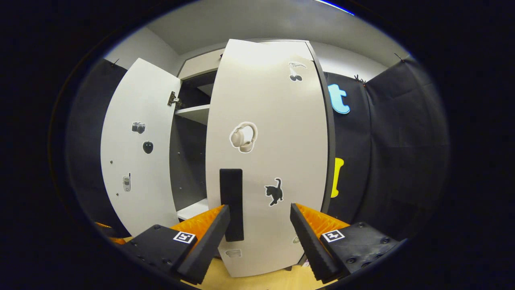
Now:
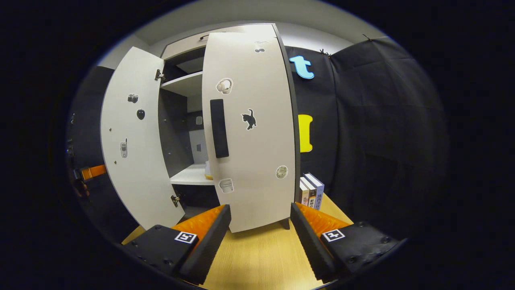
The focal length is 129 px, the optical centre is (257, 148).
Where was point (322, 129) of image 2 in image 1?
[352, 174]
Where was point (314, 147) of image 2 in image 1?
[339, 193]
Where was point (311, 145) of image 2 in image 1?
[337, 190]
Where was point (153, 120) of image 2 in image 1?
[163, 154]
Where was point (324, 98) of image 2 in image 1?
[358, 137]
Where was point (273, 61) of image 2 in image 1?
[313, 99]
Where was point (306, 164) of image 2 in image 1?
[330, 208]
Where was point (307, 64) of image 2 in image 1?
[342, 95]
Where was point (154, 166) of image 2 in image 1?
[159, 202]
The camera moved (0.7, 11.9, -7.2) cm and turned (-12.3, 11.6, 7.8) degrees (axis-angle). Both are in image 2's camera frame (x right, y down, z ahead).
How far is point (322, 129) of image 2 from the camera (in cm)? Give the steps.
Same point in image 1: (352, 174)
Lens distortion: too large to triangulate
Estimated depth ≈ 94.0 cm
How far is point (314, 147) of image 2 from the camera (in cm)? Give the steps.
Same point in image 1: (339, 193)
Lens distortion: too large to triangulate
Estimated depth ≈ 95.3 cm
